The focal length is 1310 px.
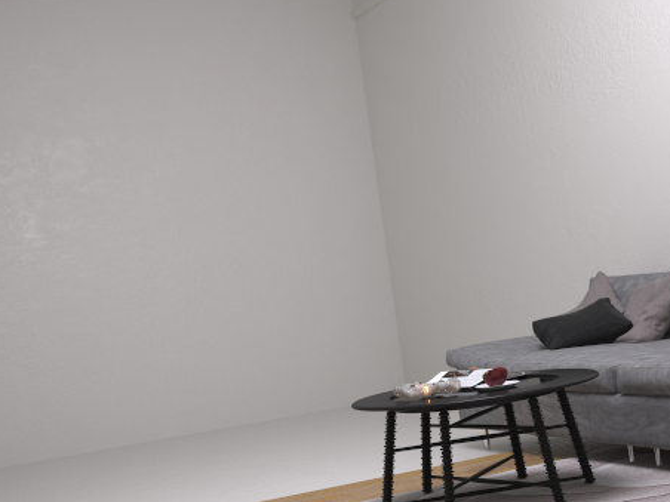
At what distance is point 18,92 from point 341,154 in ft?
7.90

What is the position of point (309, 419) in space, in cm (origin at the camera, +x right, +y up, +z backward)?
(-18, -119, -925)

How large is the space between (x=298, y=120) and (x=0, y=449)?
3.21 meters

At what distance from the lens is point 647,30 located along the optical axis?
667cm

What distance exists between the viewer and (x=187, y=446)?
8.62m

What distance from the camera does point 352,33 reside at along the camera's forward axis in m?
10.1

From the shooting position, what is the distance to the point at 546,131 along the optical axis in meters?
7.69

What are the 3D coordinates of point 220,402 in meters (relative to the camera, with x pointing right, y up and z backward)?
(-0.83, -1.10, -9.52)

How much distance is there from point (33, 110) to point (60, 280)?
3.92 feet

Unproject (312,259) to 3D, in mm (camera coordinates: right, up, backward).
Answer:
(-171, -68, -9857)

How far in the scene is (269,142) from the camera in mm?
9807

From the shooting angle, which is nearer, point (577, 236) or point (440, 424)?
point (440, 424)

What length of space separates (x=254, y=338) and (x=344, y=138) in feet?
5.52

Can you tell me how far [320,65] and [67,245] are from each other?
2357mm

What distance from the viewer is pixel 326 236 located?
991cm

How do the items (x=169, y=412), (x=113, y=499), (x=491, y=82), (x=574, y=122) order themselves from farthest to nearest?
(x=169, y=412)
(x=491, y=82)
(x=574, y=122)
(x=113, y=499)

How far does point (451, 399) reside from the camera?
181 inches

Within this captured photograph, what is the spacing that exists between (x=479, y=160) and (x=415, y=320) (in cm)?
168

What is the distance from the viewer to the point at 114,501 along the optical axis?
256 inches

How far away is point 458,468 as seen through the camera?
19.3 feet

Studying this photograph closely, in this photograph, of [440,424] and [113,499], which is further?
[113,499]

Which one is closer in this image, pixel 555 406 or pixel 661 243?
pixel 555 406

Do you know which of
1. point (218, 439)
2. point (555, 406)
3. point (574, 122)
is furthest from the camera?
point (218, 439)
